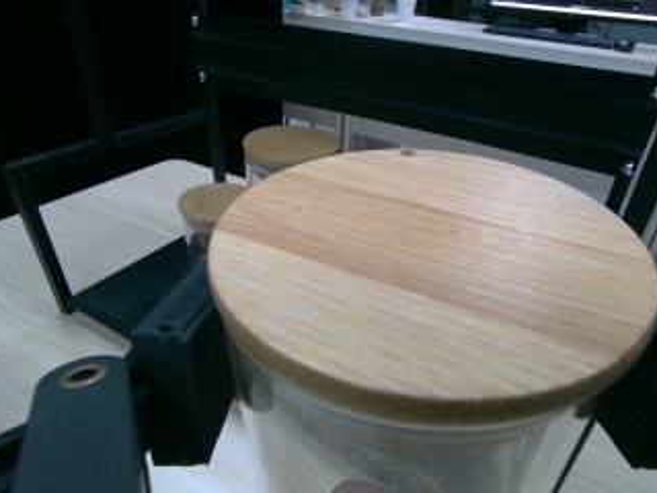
proximity winner the point at column 191, row 218 vs the point at column 304, row 210 ... The point at column 304, row 210
proximity winner the point at column 467, row 241 vs the point at column 120, row 118 ... The point at column 467, row 241
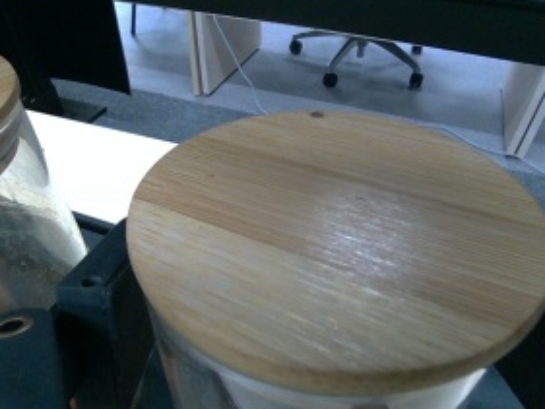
proximity winner the jar at column 326, row 293 vs the point at column 0, row 223 ... The jar at column 326, row 293
proximity winner the point at column 532, row 99 vs the point at column 540, row 369 ... The point at column 540, row 369
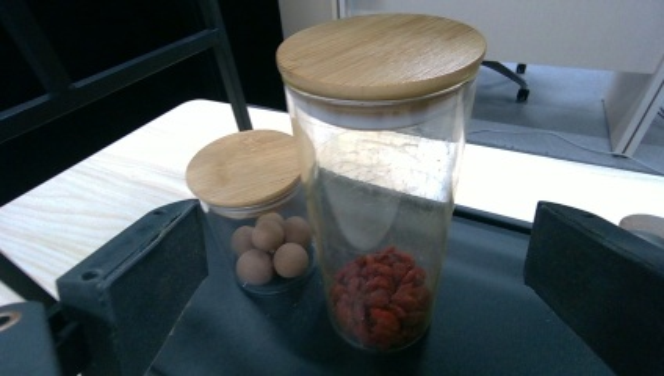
proximity winner the tall jar at column 381, row 180 vs the point at column 149, row 38 ... The tall jar at column 381, row 180
proximity winner the point at column 60, row 270 vs the point at column 121, row 199 ... The point at column 60, row 270
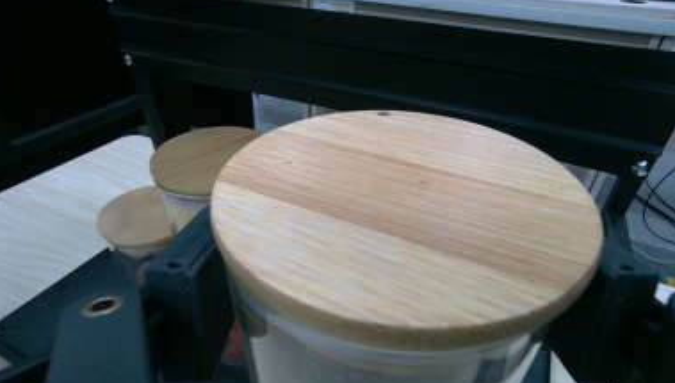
proximity winner the point at column 365, row 161 vs the jar at column 406, row 248 ... The jar at column 406, row 248
proximity winner the point at column 319, row 141 vs the point at column 88, row 186 ... The point at column 319, row 141
